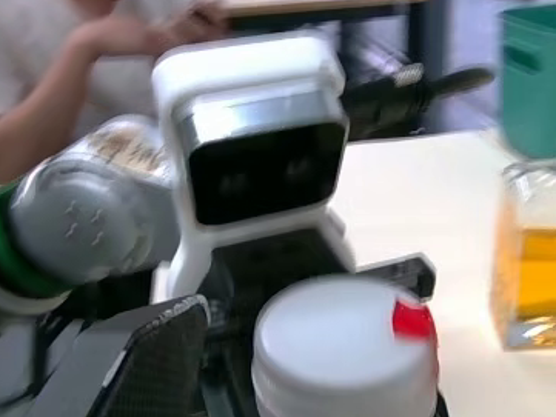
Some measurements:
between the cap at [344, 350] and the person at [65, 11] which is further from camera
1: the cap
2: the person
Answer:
2
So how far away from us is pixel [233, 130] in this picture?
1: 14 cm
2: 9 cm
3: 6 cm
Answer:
1
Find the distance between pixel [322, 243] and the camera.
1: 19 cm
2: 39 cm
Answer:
1
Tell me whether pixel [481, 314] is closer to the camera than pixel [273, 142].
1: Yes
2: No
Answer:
2
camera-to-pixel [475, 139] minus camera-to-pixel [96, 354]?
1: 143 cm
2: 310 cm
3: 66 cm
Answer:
3
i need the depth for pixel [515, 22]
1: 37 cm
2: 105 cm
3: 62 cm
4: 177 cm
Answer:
3
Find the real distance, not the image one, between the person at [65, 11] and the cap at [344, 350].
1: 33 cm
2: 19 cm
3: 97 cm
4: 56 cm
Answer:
3
